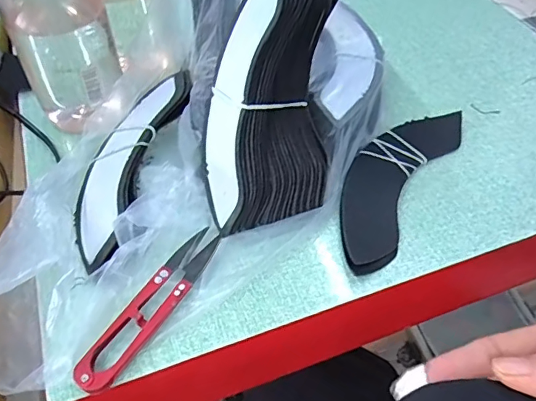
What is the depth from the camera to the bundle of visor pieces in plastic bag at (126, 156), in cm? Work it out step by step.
Edges: (186, 70), (89, 274)
Actual size across the view ≈ 16.3 cm
Apparent size = √((186 − 89)² + (274 − 70)²) = 226 px
Focal length ≈ 490 px
Distance = focal length × actual size ÷ apparent size = 490 × 16.3 ÷ 226 = 35.3 cm
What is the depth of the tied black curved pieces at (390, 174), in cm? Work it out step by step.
Edges: (451, 112), (357, 275)
Actual size across the view ≈ 14.0 cm
Apparent size = √((451 − 357)² + (275 − 112)²) = 188 px
Distance = focal length × actual size ÷ apparent size = 490 × 14.0 ÷ 188 = 36.5 cm
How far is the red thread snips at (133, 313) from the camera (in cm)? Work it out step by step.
Edges: (217, 236), (85, 392)
Actual size across the view ≈ 12.2 cm
Apparent size = √((217 − 85)² + (392 − 236)²) = 204 px
Distance = focal length × actual size ÷ apparent size = 490 × 12.2 ÷ 204 = 29.3 cm
